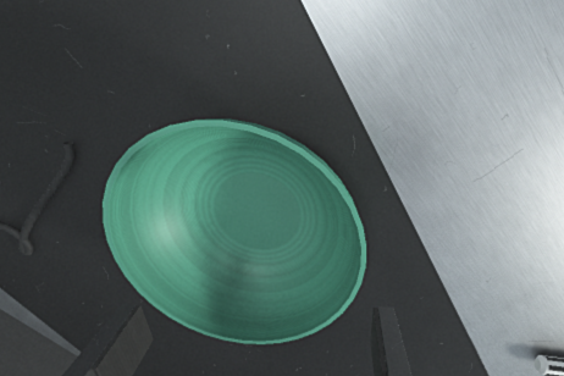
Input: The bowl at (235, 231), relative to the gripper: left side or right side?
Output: I'm going with left.
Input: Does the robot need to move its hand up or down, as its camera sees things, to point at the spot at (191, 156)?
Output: In the picture, up.
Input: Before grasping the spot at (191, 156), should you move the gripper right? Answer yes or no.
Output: no
